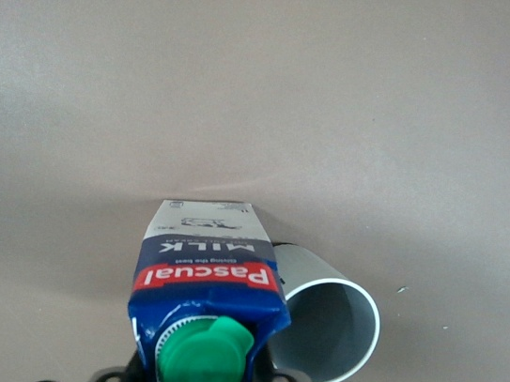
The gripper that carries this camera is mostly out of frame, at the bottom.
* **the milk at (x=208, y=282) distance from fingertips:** 53 mm
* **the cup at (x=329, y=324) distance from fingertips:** 134 mm
